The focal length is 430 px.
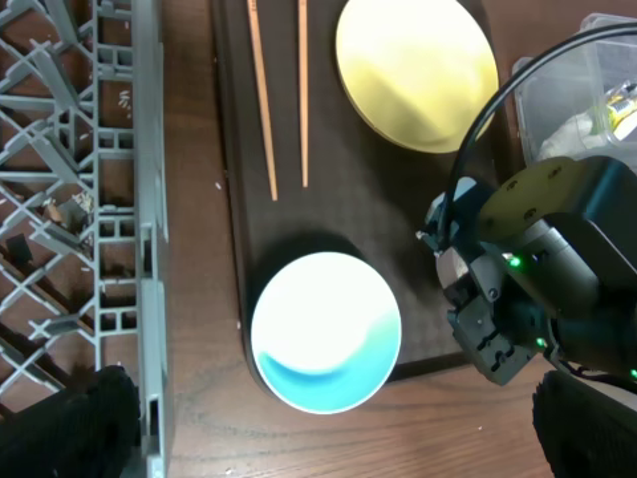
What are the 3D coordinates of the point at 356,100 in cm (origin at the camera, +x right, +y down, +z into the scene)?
(3.6, -13.1, 40.6)

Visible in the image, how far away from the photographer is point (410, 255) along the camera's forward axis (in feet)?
1.344

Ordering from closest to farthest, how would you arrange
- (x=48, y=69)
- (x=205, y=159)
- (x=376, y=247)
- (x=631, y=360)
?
(x=631, y=360) < (x=48, y=69) < (x=205, y=159) < (x=376, y=247)

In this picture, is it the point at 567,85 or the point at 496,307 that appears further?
the point at 567,85

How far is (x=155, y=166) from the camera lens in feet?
0.835

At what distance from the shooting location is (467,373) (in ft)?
1.365

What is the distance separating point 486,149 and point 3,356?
0.458 metres

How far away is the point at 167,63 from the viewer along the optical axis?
0.364m

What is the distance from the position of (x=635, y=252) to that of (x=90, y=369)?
0.336 metres

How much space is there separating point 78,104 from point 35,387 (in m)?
0.202

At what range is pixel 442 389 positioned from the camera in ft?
1.327

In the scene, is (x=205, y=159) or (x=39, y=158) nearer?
(x=39, y=158)

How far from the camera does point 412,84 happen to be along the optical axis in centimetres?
43.4

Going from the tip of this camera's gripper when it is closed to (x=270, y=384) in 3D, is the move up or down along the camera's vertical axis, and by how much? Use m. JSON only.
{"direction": "down", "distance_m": 0.074}

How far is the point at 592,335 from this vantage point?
0.205 meters

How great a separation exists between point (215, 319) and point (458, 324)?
0.615 ft

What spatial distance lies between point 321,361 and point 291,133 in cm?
20.1

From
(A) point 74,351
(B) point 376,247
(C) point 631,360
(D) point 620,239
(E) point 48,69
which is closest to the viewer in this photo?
(D) point 620,239

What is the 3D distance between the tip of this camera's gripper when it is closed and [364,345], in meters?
0.270

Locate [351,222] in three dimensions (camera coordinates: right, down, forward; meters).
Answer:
(0.030, -0.015, 0.395)

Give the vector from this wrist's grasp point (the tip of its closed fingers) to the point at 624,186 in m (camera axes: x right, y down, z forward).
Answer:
(0.120, -0.055, 0.072)

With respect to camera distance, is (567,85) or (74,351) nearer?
(74,351)

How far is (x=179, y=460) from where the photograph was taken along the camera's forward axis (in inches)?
12.87

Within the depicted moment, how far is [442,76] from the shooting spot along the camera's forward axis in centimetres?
44.7

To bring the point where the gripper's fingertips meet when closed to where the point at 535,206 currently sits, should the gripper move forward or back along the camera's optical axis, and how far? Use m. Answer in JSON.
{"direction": "forward", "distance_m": 0.096}

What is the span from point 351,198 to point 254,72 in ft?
0.462

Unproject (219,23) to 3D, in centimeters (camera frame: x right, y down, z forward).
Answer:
(-8.6, -18.9, 37.9)
